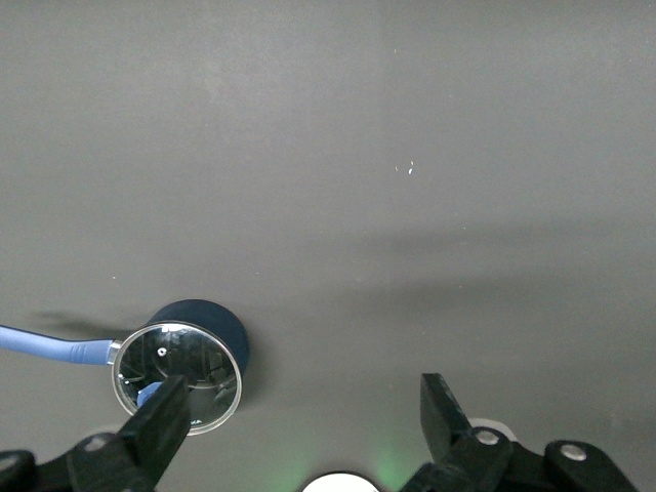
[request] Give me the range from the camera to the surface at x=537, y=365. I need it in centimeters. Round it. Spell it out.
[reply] sixty-one centimetres
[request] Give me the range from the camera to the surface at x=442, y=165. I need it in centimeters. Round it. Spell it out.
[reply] fifty-two centimetres
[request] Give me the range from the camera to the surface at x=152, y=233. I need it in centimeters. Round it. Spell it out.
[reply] fifty-five centimetres
